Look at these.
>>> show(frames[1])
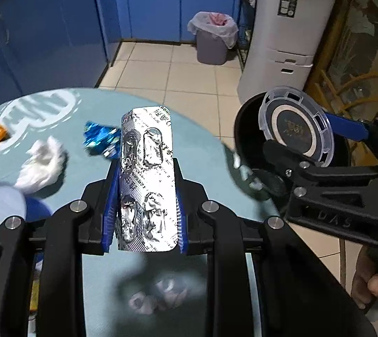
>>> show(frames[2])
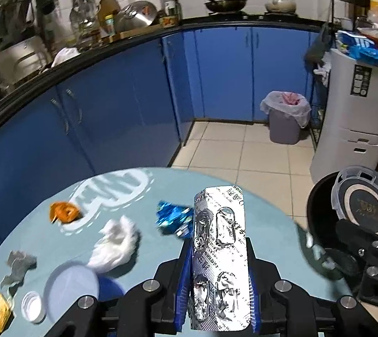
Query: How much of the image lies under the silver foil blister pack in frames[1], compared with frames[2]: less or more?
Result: more
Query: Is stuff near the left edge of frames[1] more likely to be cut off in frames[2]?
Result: no
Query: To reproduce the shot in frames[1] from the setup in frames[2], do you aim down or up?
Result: down
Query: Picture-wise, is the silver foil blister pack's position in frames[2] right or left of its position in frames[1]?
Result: right
